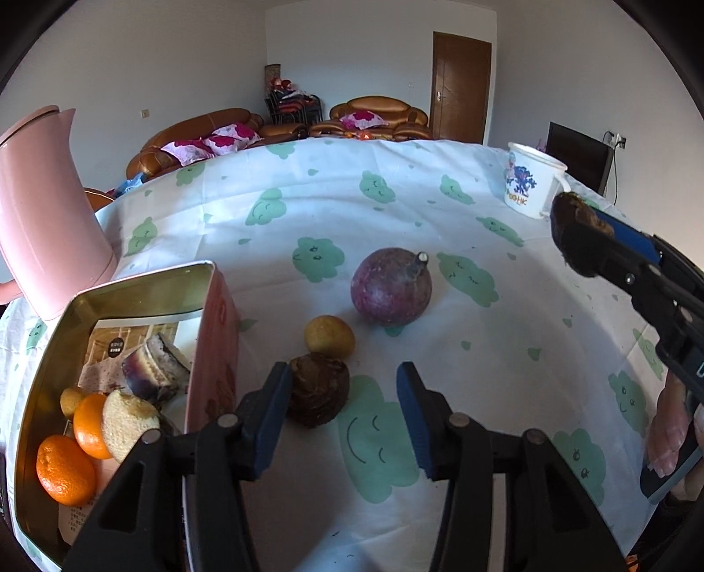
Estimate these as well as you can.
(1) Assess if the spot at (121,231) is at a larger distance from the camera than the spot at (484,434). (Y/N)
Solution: Y
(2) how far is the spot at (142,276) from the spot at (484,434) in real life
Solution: 20.9 centimetres
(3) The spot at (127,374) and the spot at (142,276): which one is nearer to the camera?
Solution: the spot at (127,374)
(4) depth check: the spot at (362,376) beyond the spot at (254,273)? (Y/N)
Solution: N
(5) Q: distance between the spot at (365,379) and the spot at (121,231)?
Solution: 36.8 centimetres
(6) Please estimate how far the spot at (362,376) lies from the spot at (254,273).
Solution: 12.8 centimetres
